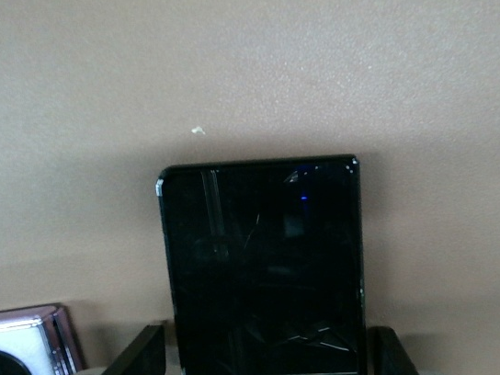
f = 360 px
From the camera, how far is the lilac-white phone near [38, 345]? 13.4 cm
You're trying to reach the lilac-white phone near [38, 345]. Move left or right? Left
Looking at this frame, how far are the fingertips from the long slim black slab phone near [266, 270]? 5.5 cm
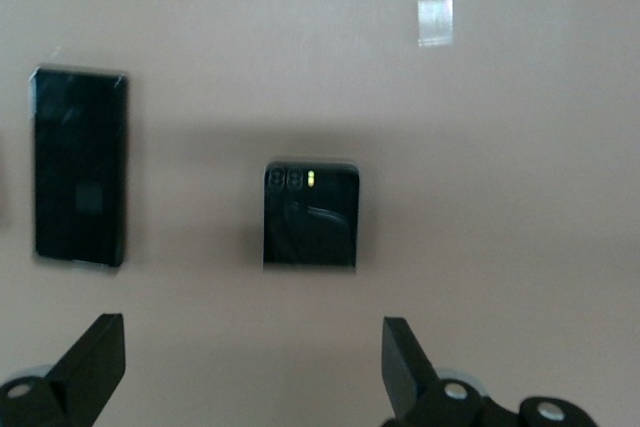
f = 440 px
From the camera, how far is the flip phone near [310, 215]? 32.1 cm
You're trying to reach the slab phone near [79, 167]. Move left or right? Left
